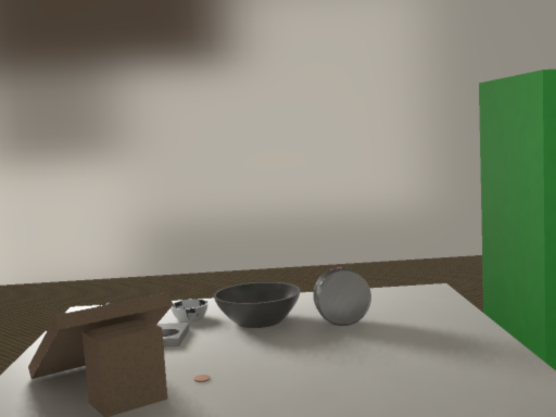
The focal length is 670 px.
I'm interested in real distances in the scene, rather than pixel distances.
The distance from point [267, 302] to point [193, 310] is 14.5 cm.
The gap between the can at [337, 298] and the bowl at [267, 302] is 2.3 cm.
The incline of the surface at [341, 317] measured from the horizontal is 89°.
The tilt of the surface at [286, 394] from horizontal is 0°.
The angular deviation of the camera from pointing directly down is 83°.
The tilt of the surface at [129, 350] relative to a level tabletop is 90°.
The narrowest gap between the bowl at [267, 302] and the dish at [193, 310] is 2.6 cm.
